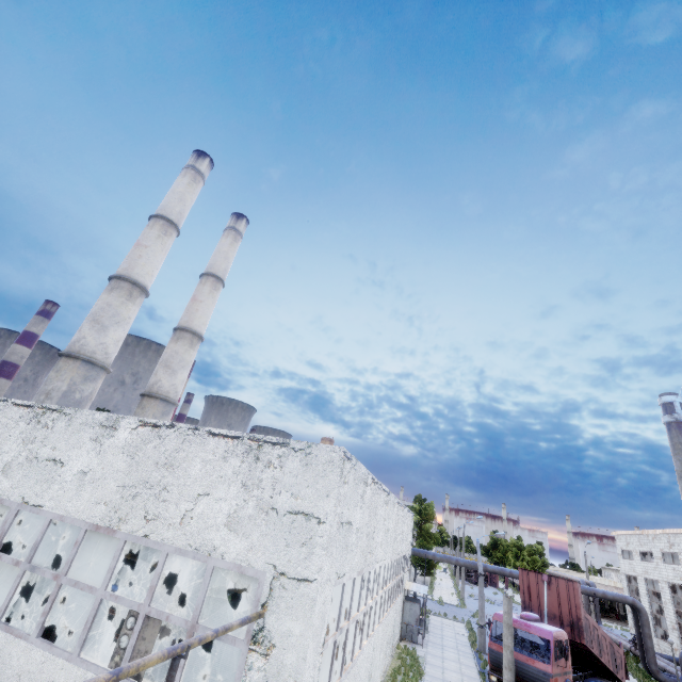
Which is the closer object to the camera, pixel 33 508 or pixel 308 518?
pixel 308 518

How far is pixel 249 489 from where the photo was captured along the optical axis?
8.23 meters

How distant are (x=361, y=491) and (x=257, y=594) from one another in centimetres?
393

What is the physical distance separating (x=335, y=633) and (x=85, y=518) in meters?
7.03

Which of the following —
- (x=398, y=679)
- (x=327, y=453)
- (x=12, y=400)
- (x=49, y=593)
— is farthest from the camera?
(x=398, y=679)

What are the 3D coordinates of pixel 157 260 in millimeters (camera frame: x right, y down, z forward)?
(-13931, -6098, 25844)

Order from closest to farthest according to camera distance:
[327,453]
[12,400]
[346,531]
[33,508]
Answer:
1. [327,453]
2. [346,531]
3. [33,508]
4. [12,400]

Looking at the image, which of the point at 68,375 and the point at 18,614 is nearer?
the point at 18,614

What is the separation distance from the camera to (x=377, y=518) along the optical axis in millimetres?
12961

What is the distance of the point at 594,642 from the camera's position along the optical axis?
17750mm

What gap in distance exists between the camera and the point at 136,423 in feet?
32.8

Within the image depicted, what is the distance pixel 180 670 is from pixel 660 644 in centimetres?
4963

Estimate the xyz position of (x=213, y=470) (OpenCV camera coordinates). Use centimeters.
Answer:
(-325, 330, 870)

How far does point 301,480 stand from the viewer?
805 centimetres

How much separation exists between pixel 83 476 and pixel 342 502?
24.2ft

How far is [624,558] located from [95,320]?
60063 mm

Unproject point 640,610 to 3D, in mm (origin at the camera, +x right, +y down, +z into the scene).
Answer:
(21552, 19332, 24500)

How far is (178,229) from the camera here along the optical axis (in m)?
27.7

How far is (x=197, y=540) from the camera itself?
26.1 ft

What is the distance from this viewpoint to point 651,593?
36500 mm

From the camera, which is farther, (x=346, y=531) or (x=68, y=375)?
(x=68, y=375)

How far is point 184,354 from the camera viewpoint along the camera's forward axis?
29078mm

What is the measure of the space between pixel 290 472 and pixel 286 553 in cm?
165
